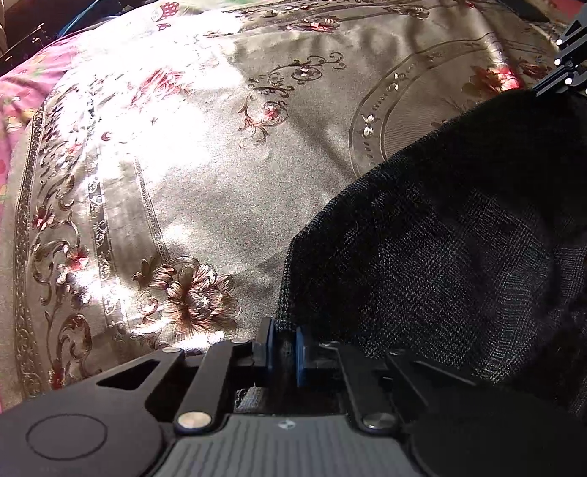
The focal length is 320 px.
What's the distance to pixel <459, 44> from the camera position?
Approximately 0.369 meters.
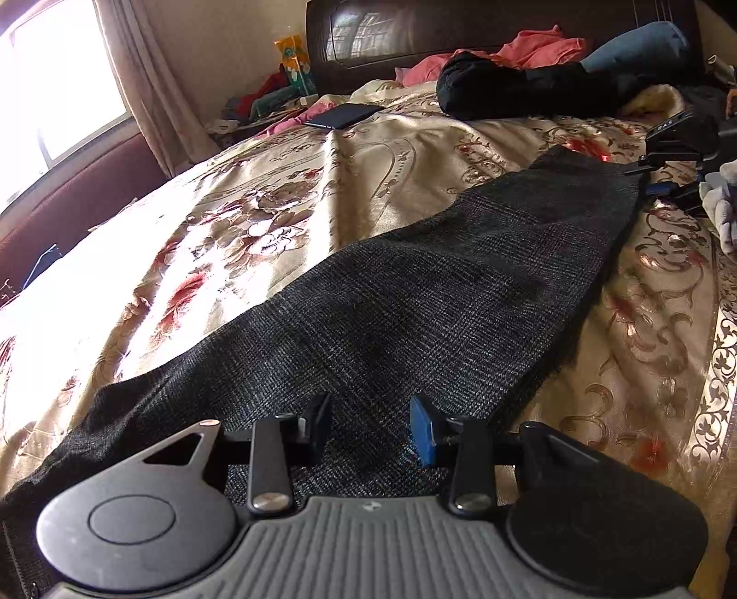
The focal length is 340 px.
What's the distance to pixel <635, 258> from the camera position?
Approximately 0.204 meters.
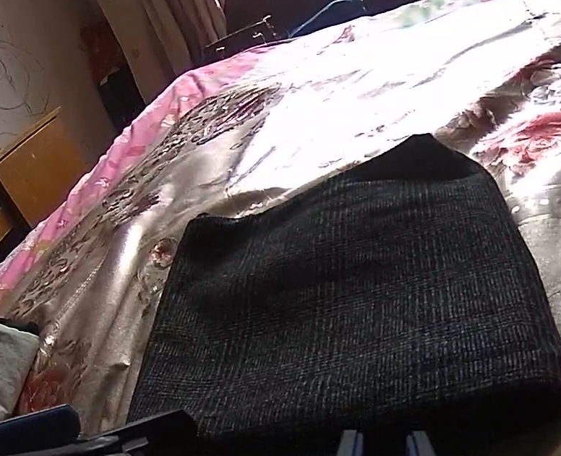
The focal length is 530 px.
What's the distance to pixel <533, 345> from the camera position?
Approximately 0.199 meters.
